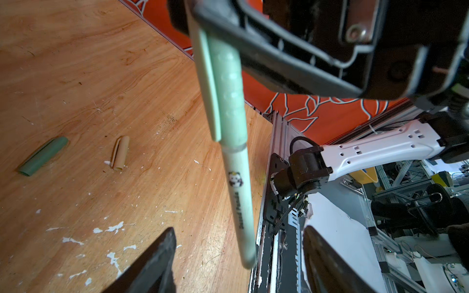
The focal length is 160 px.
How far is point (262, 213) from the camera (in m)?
0.387
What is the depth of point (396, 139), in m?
0.322
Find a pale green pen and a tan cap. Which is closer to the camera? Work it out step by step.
Pale green pen: pixel (236, 183), depth: about 7.6 cm
Tan cap: pixel (120, 153), depth: about 27.1 cm
Compare the depths: 7.6 < 27.1
Answer: pale green pen
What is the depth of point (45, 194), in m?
0.210
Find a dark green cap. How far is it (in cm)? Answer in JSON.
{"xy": [43, 157], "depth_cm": 21.9}
